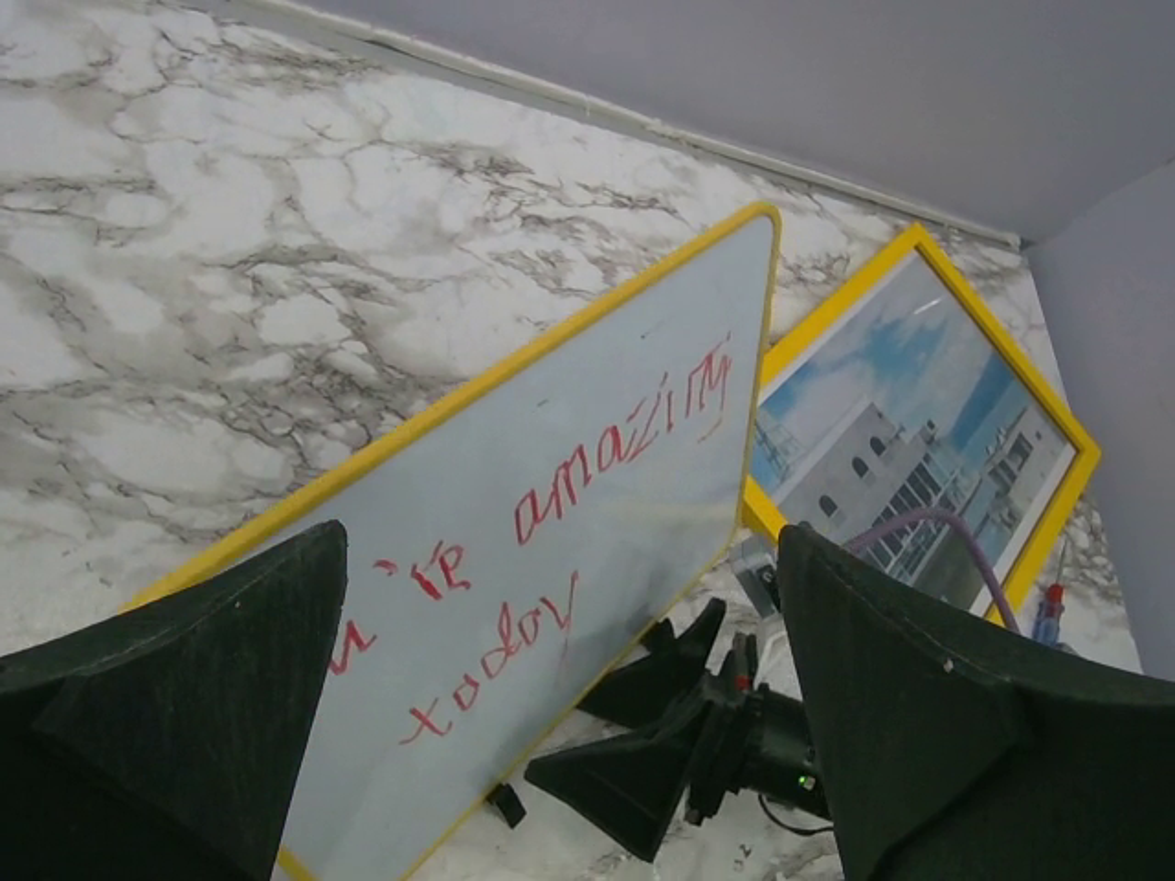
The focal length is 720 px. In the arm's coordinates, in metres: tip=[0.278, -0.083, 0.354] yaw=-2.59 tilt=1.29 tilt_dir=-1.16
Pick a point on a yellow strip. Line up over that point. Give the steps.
Yellow strip: pixel (290, 509)
Going straight down, the gripper lands at: (417, 630)
Offset right in the image ≈ -0.052 m
Offset up in the image ≈ 0.019 m
Image right, in the arm's axes = (cos(yaw), sin(yaw)) = (cos(-2.59), sin(-2.59)) = (-0.852, -0.524)
Image up, in the arm's axes = (-sin(yaw), cos(yaw)) = (0.524, -0.852)
Move = offset right × image right + offset up × image up = -0.052 × (-0.852, -0.524) + 0.019 × (0.524, -0.852) = (0.054, 0.011) m
Goal = tip + move = (0.278, -0.083) + (0.054, 0.011) = (0.332, -0.072) m
Distance to move = √(0.054² + 0.011²) = 0.055 m
Lined up before the move (within 0.02 m)? 0.055 ≥ 0.02, so no
